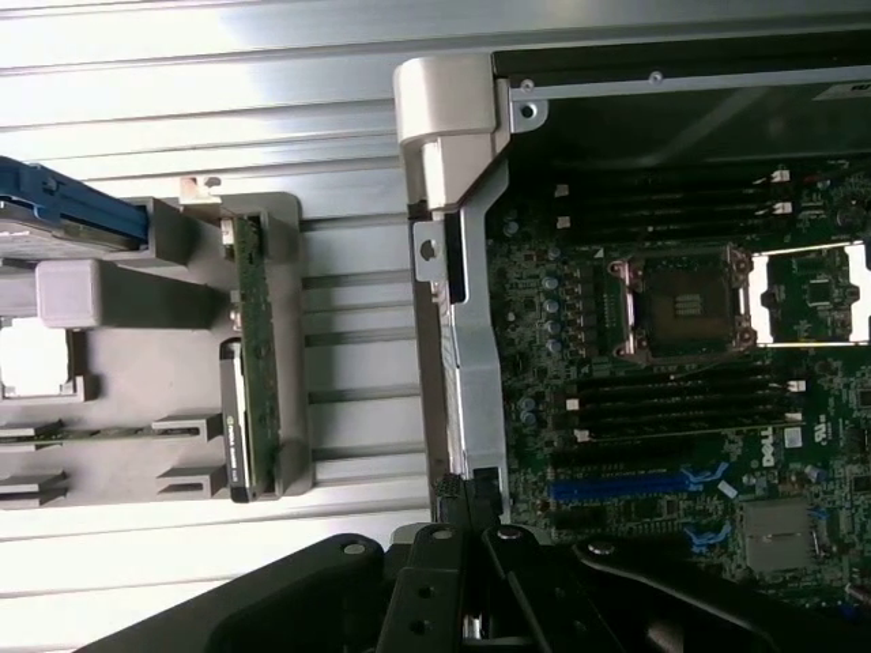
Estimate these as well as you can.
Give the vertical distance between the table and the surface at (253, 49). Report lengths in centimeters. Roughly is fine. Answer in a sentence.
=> Relative to the table, the height of the surface at (253, 49) is 0 cm.
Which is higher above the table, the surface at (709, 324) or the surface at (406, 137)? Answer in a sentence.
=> The one that's higher is the surface at (406, 137).
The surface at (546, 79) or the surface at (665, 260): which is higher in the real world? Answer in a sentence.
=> Of the surface at (546, 79) and the surface at (665, 260), the surface at (546, 79) is higher.
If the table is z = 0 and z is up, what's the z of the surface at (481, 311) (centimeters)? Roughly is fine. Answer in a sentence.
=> Measured up from the table, the surface at (481, 311) is at 15 cm.
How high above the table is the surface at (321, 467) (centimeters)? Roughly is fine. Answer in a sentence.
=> Measured up from the table, the surface at (321, 467) is at 0 cm.
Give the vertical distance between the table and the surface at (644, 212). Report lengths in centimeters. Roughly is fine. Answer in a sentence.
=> Relative to the table, the height of the surface at (644, 212) is 2 cm.
